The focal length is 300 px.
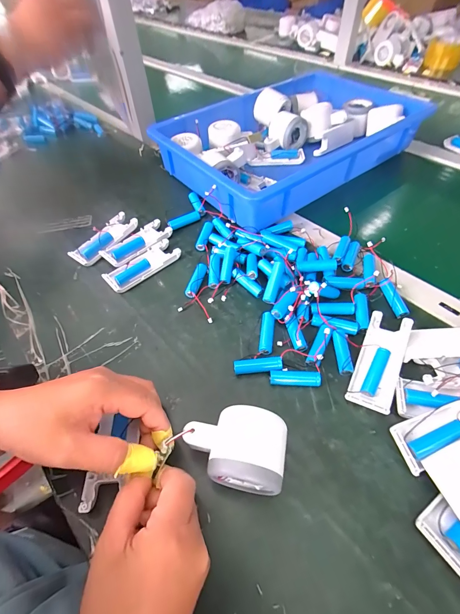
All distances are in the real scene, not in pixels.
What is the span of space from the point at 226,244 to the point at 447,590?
39.0 cm

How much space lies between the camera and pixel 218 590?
0.219m

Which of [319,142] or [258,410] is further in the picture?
[319,142]

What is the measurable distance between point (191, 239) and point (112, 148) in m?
0.347

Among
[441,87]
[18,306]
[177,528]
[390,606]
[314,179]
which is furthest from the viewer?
[441,87]

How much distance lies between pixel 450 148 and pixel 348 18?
0.526 m

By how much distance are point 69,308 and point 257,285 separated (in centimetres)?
24.1

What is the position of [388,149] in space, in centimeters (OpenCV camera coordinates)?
(27.3, -27.1, 52.0)

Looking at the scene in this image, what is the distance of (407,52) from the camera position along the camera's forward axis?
33.44 inches

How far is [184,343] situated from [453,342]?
288 millimetres

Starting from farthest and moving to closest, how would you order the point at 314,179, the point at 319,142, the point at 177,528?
1. the point at 319,142
2. the point at 314,179
3. the point at 177,528

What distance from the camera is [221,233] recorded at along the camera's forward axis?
1.428 ft

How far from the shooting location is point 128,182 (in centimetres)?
56.3

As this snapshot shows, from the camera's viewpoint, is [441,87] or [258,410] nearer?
[258,410]

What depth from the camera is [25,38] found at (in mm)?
621

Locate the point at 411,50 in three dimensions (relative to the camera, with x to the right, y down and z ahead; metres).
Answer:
(0.519, -0.731, 0.860)

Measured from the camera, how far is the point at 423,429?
0.267 meters

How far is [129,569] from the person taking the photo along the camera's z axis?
17.9 cm

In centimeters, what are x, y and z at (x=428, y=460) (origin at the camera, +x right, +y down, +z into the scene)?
(17.0, 13.1, 25.8)

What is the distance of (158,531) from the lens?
0.616 ft

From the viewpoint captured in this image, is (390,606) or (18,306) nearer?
(390,606)

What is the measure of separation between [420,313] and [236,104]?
496mm

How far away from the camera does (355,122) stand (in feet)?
1.854
